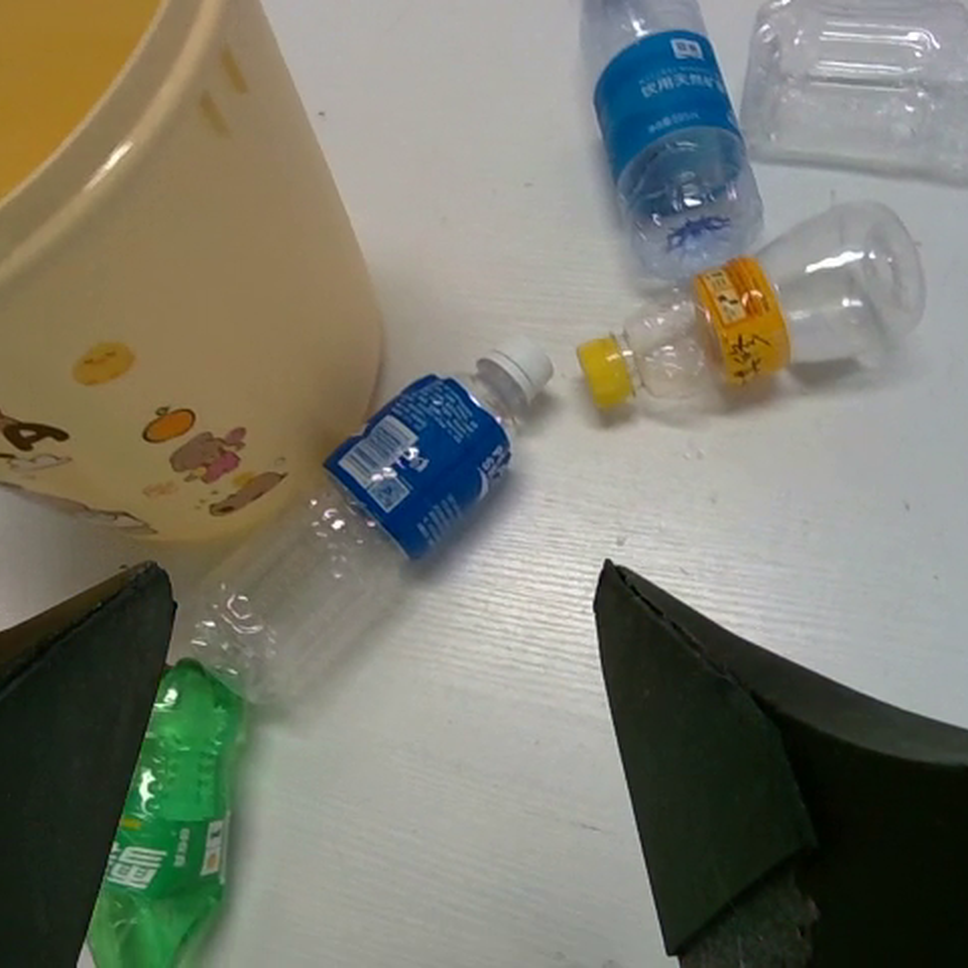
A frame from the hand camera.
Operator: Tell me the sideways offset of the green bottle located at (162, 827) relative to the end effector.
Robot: 0.100 m to the left
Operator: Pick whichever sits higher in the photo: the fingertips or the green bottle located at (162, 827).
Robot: the fingertips
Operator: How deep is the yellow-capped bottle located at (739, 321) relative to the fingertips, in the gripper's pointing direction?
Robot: 0.193 m
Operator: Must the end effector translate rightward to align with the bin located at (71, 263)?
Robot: nope
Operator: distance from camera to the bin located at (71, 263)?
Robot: 0.214 m
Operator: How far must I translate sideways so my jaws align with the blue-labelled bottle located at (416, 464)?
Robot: 0.005 m to the right
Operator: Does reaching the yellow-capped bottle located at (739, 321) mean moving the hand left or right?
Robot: right
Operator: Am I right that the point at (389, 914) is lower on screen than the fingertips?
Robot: yep
